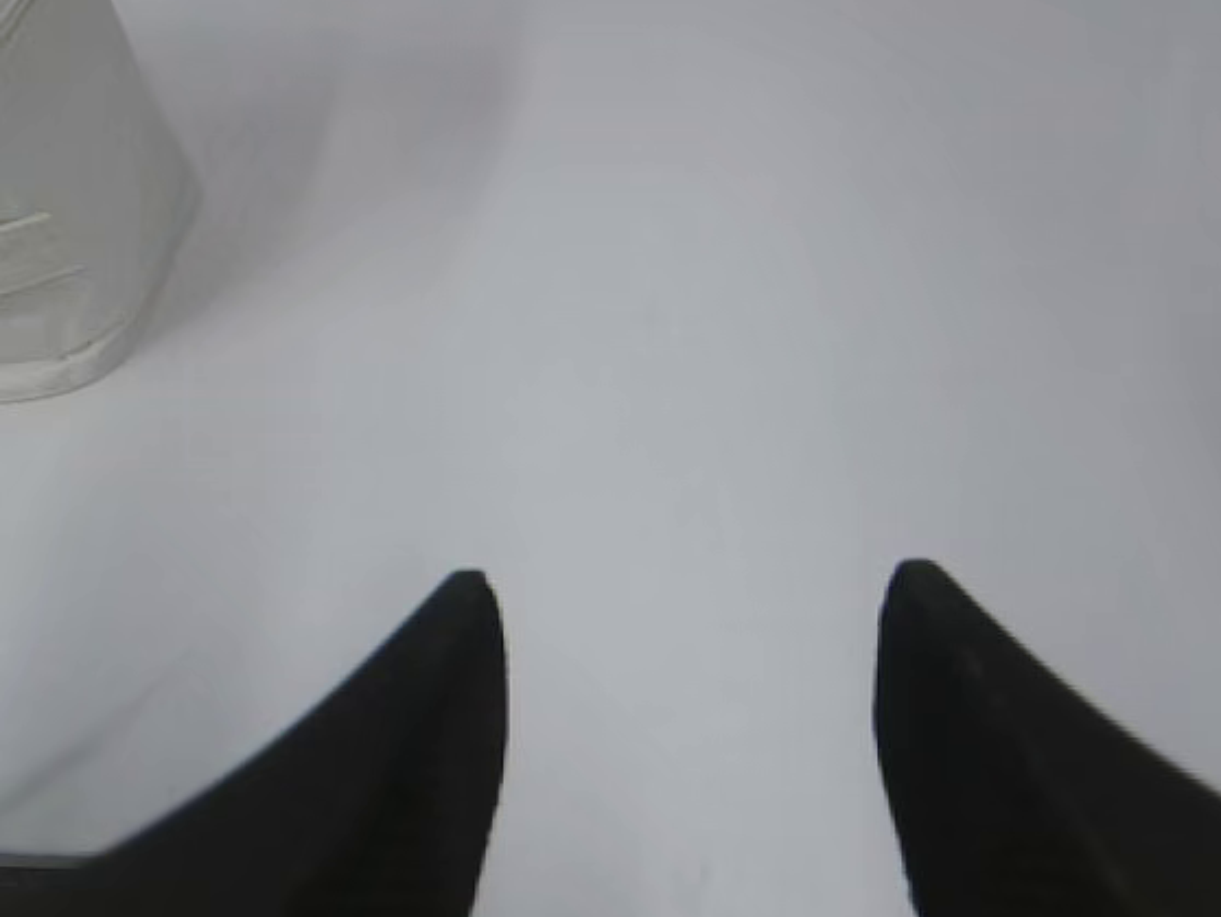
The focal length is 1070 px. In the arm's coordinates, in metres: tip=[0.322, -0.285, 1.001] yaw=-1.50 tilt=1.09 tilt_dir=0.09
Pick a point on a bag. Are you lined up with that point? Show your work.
Bag: at (64, 209)
Spot straight below the gripper: below the picture
Error right in the picture ≈ -0.205 m
Error up in the picture ≈ 0.224 m
Picture right, in the arm's axes = (cos(yaw), sin(yaw)) = (cos(-1.50), sin(-1.50)) = (0.071, -0.997)
Picture up, in the arm's axes = (-sin(yaw), cos(yaw)) = (0.997, 0.071)
Move = error right * picture right + error up * picture up = -0.205 * (0.071, -0.997) + 0.224 * (0.997, 0.071) = (0.209, 0.220) m
Target = tip + move = (0.322, -0.285) + (0.209, 0.220) = (0.531, -0.065) m
Distance to move = sqrt(0.209^2 + 0.220^2) = 0.303 m
Lined up (within 0.02 m)? 0.303 >= 0.02, so no
